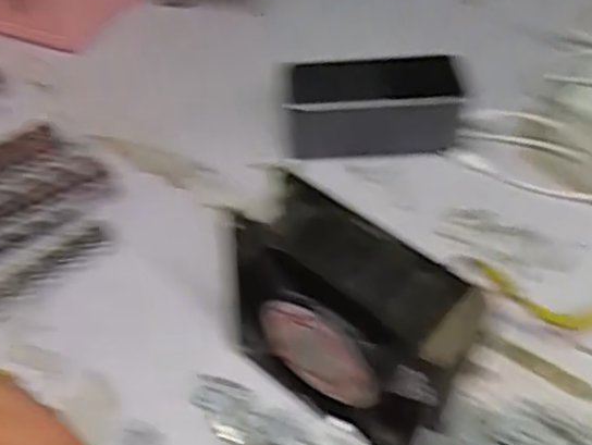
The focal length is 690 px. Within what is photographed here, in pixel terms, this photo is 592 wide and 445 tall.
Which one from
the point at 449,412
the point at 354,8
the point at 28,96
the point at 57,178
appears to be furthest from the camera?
the point at 354,8

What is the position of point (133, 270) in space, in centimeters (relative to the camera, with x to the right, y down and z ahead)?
(-10.2, 3.0, 43.3)

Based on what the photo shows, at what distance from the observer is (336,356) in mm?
315

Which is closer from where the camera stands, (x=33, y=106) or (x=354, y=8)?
(x=33, y=106)

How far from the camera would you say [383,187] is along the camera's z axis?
489 millimetres

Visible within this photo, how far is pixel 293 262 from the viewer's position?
0.979 feet

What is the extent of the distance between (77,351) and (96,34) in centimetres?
44.1

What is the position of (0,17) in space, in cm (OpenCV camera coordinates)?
(-26.0, -18.0, 60.0)

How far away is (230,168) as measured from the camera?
49.0 cm

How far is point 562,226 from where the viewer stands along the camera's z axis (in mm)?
458

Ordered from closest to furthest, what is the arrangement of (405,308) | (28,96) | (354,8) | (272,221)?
(405,308), (272,221), (28,96), (354,8)

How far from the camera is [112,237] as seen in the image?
0.443 metres

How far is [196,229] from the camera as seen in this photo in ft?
1.471

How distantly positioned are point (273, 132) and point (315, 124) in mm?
34

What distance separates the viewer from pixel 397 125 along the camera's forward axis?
481 millimetres

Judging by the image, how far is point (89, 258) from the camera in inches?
17.07

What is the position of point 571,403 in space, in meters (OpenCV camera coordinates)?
(0.147, 0.097, 0.373)

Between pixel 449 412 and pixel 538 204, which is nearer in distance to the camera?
pixel 449 412

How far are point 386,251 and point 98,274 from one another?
21.2 centimetres

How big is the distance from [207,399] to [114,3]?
420mm

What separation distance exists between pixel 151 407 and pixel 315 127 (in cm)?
22.0

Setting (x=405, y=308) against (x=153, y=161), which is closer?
(x=405, y=308)

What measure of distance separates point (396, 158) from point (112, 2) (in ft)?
1.044
